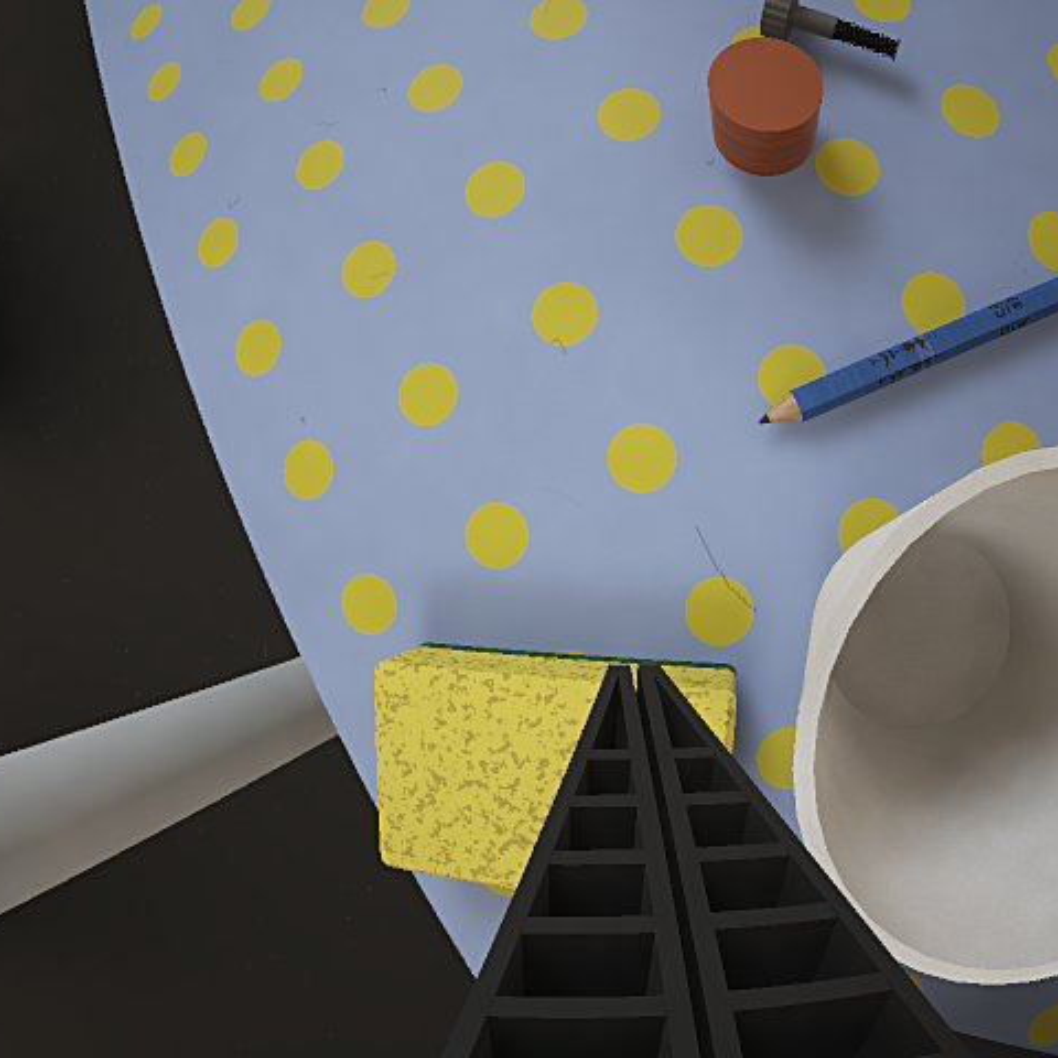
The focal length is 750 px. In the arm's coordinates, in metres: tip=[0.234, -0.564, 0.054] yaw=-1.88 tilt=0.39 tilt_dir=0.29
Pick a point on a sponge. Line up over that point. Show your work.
Sponge: at (494, 748)
Where the gripper would land: (682, 611)
Error right in the image ≈ -0.044 m
Error up in the image ≈ -0.032 m
Image right, in the arm's axes = (cos(yaw), sin(yaw)) = (cos(-1.88), sin(-1.88)) = (-0.304, -0.953)
Image up, in the arm's axes = (-sin(yaw), cos(yaw)) = (0.953, -0.304)
Move = error right × image right + error up × image up = -0.044 × (-0.304, -0.953) + (-0.032) × (0.953, -0.304) = (-0.017, 0.052) m
New position = tip + move = (0.234, -0.564) + (-0.017, 0.052) = (0.217, -0.512) m
Distance to move = √((-0.017)² + 0.052²) = 0.055 m
Lined up to begin with (within 0.02 m)? 0.055 ≥ 0.02, so no
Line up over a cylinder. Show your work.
Cylinder: at (765, 104)
Where the gripper would land: (682, 611)
Error right in the image ≈ 0.025 m
Error up in the image ≈ 0.134 m
Image right, in the arm's axes = (cos(yaw), sin(yaw)) = (cos(-1.88), sin(-1.88)) = (-0.304, -0.953)
Image up, in the arm's axes = (-sin(yaw), cos(yaw)) = (0.953, -0.304)
Move = error right × image right + error up × image up = 0.025 × (-0.304, -0.953) + 0.134 × (0.953, -0.304) = (0.120, -0.065) m
New position = tip + move = (0.234, -0.564) + (0.120, -0.065) = (0.354, -0.629) m
Distance to move = √(0.120² + (-0.065)²) = 0.136 m
Lined up to begin with (within 0.02 m)? 0.136 ≥ 0.02, so no
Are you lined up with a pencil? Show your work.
Pencil: at (957, 338)
Where the gripper would land: (682, 611)
Error right in the image ≈ 0.077 m
Error up in the image ≈ 0.076 m
Image right, in the arm's axes = (cos(yaw), sin(yaw)) = (cos(-1.88), sin(-1.88)) = (-0.304, -0.953)
Image up, in the arm's axes = (-sin(yaw), cos(yaw)) = (0.953, -0.304)
Move = error right × image right + error up × image up = 0.077 × (-0.304, -0.953) + 0.076 × (0.953, -0.304) = (0.049, -0.096) m
New position = tip + move = (0.234, -0.564) + (0.049, -0.096) = (0.283, -0.660) m
Distance to move = √(0.049² + (-0.096)²) = 0.108 m
Lined up (within 0.02 m)? 0.108 ≥ 0.02, so no
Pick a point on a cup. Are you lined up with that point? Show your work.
Cup: at (1034, 713)
Where the gripper would land: (682, 611)
Error right in the image ≈ 0.093 m
Error up in the image ≈ -0.021 m
Image right, in the arm's axes = (cos(yaw), sin(yaw)) = (cos(-1.88), sin(-1.88)) = (-0.304, -0.953)
Image up, in the arm's axes = (-sin(yaw), cos(yaw)) = (0.953, -0.304)
Move = error right × image right + error up × image up = 0.093 × (-0.304, -0.953) + (-0.021) × (0.953, -0.304) = (-0.048, -0.082) m
New position = tip + move = (0.234, -0.564) + (-0.048, -0.082) = (0.186, -0.646) m
Distance to move = √((-0.048)² + (-0.082)²) = 0.095 m
Lined up (within 0.02 m)? 0.095 ≥ 0.02, so no
